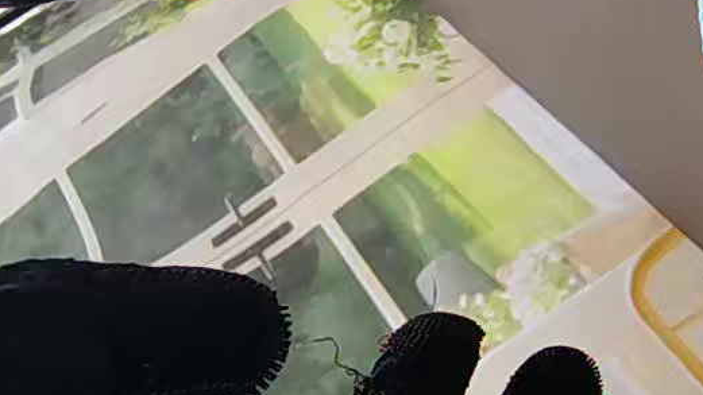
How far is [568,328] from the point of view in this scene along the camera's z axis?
0.511m

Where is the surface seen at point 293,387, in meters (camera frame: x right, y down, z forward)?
(-0.042, 0.144, 0.566)

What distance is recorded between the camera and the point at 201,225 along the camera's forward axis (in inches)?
28.25

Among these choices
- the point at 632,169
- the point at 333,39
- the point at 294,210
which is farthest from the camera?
the point at 333,39

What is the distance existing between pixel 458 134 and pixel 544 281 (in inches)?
7.03

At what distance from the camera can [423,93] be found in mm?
712

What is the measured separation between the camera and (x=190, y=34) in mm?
913

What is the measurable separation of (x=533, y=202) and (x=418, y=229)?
0.097 meters

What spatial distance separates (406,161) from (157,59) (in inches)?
15.18

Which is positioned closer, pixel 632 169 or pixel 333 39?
pixel 632 169

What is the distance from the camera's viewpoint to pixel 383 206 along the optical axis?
644 millimetres

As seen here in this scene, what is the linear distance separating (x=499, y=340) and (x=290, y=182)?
0.270 metres

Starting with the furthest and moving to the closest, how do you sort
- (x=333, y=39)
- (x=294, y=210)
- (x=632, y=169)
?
1. (x=333, y=39)
2. (x=294, y=210)
3. (x=632, y=169)

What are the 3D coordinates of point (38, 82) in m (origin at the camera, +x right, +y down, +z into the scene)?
(-0.386, -0.143, 0.971)

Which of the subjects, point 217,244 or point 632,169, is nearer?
point 632,169

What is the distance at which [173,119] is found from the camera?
827mm

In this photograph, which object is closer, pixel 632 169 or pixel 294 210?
pixel 632 169

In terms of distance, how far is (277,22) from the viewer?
0.862m

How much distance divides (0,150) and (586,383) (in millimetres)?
919

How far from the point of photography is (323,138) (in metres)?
0.723

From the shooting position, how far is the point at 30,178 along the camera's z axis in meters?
0.862

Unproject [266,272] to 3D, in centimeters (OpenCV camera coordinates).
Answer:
(-7.1, 6.6, 65.2)

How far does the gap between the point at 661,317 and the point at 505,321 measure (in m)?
0.110
